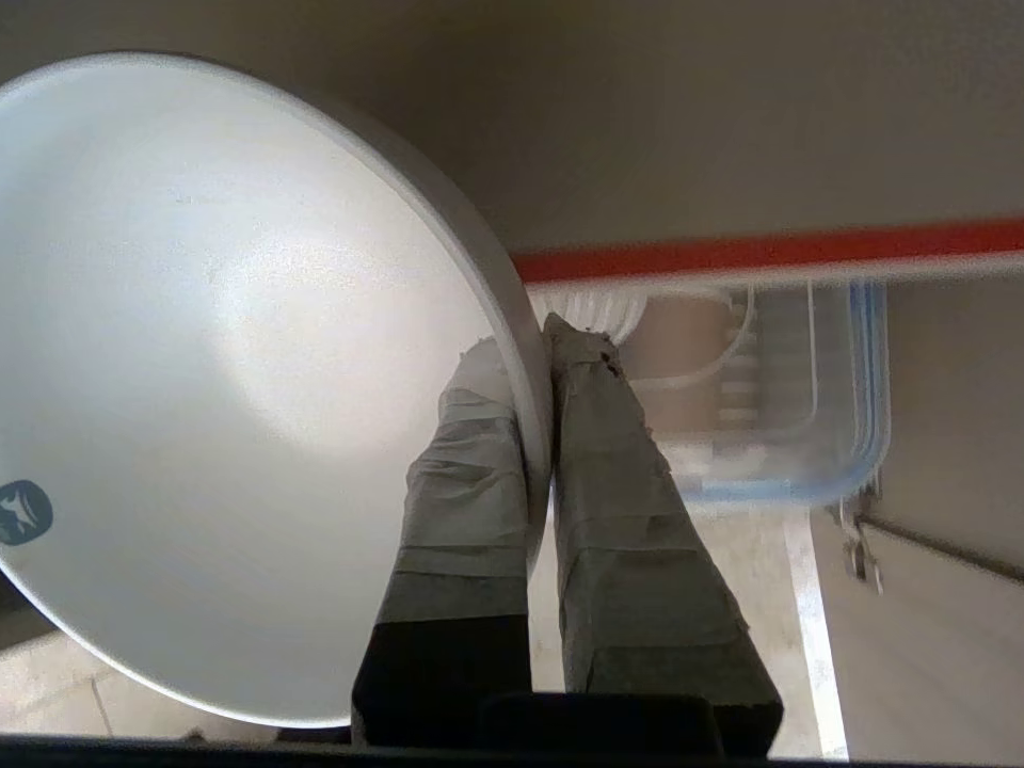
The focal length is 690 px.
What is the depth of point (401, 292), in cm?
15.0
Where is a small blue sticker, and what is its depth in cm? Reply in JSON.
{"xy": [17, 508], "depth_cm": 13.9}
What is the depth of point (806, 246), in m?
0.175
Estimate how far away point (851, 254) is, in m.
0.172
